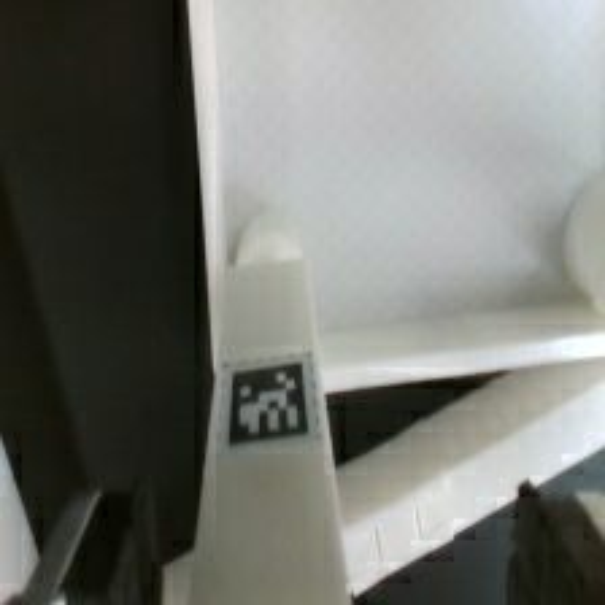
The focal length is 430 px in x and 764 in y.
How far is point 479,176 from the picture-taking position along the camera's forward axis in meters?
0.21

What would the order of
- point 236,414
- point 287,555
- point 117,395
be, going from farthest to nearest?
point 117,395 → point 236,414 → point 287,555

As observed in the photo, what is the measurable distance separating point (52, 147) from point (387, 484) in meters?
0.18

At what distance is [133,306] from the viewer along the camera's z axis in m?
0.20

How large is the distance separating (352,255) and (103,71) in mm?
120

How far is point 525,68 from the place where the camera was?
19.9 cm

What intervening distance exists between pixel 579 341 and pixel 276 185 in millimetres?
148

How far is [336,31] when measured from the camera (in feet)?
0.62

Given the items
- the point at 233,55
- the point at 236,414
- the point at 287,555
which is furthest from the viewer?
the point at 233,55

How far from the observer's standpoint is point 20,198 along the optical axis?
0.19 m

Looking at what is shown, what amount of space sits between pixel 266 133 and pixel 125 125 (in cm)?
6.2

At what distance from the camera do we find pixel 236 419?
11.3cm

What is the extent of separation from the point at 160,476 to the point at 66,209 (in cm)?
8.6

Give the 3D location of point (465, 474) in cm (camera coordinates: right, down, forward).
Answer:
(7.5, 4.7, 20.1)

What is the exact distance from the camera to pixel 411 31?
7.53 inches

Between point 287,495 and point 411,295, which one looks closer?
point 287,495

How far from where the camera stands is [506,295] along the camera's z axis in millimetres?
217

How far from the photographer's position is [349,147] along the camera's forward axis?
198 millimetres

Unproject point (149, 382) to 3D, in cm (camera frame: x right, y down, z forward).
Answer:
(-7.7, 2.3, 21.1)

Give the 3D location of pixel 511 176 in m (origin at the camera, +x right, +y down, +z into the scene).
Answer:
(0.099, -0.033, 0.207)

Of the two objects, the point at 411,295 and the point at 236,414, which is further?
the point at 411,295

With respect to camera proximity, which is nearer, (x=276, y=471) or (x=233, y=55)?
(x=276, y=471)

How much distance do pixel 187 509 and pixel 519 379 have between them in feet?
0.57
